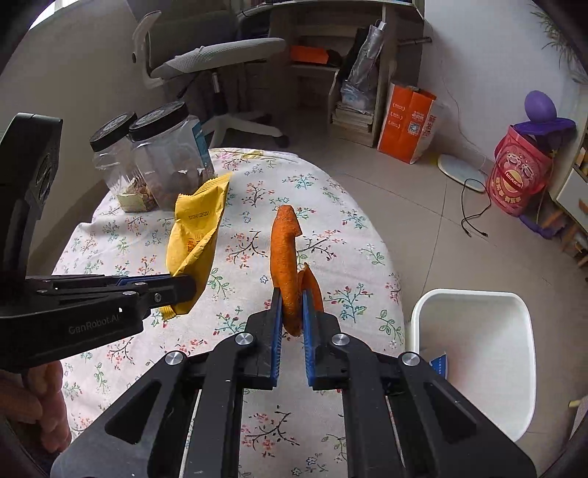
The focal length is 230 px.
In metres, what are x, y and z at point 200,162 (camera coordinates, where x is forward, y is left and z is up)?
(0.316, 0.144, 0.120)

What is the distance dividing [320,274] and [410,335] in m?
0.12

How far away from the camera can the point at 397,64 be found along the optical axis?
2.325 feet

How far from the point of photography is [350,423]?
0.141 ft

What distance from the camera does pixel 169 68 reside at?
0.52 m

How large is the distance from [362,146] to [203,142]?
83.7 centimetres

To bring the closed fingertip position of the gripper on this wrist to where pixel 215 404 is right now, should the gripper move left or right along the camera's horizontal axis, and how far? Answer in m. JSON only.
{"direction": "left", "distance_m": 0.021}

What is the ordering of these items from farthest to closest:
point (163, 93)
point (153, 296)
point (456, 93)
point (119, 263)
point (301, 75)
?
point (301, 75) → point (163, 93) → point (456, 93) → point (119, 263) → point (153, 296)

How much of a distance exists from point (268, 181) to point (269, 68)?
0.98m

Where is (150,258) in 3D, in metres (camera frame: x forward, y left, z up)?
(0.278, 0.206, -0.026)

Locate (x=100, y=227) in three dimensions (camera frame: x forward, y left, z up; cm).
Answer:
(30.9, 36.2, 2.4)

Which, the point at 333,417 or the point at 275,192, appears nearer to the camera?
the point at 333,417

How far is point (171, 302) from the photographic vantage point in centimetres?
12.5

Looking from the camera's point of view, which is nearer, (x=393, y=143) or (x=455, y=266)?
(x=455, y=266)

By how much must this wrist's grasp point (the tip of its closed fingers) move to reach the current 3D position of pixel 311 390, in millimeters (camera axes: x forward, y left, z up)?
(46, -15, -102)

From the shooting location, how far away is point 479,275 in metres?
0.51

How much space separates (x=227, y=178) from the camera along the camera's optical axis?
0.16 metres

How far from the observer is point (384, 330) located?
0.21m

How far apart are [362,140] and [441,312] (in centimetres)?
91.6

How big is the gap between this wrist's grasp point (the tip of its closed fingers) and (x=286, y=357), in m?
0.10

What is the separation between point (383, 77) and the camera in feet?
2.27

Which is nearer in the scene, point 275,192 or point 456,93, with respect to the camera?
point 275,192

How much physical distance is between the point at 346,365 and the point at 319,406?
148mm

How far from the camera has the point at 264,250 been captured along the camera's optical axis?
10.89 inches

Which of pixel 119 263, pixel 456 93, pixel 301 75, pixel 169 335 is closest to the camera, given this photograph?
pixel 169 335

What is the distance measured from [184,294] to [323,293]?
0.481 ft

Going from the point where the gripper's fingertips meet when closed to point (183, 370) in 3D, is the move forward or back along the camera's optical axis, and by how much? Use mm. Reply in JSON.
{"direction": "back", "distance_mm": 72}
